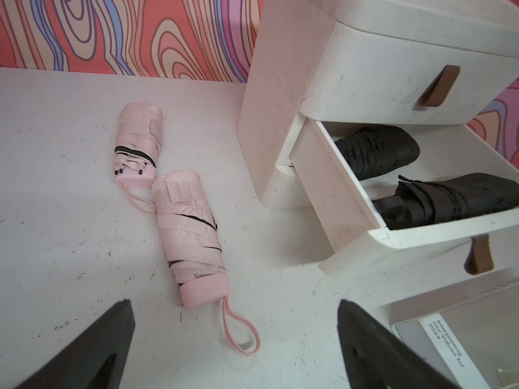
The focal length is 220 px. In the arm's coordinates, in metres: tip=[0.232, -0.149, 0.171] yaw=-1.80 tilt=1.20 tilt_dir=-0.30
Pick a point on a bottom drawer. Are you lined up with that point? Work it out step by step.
Bottom drawer: pixel (369, 247)
Where the gripper would land if lowered vertically: (203, 359)
Gap right in the image ≈ 0.111 m
Gap up in the image ≈ 0.055 m
Image right, in the arm's axes = (cos(yaw), sin(yaw)) = (cos(-1.80), sin(-1.80)) = (-0.227, -0.974)
Image up, in the arm's axes = (-sin(yaw), cos(yaw)) = (0.974, -0.227)
Move = gap right × image right + gap up × image up = 0.111 × (-0.227, -0.974) + 0.055 × (0.974, -0.227) = (0.028, -0.121) m
Goal = tip + move = (0.232, -0.149) + (0.028, -0.121) = (0.260, -0.270) m
Distance to move = √(0.028² + (-0.121)²) = 0.124 m
Lined up (within 0.02 m)? 0.124 ≥ 0.02, so no
